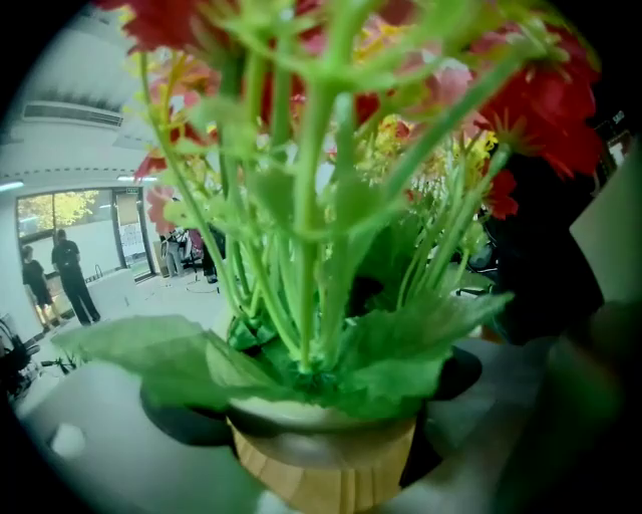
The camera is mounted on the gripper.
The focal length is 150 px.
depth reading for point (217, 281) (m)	2.60
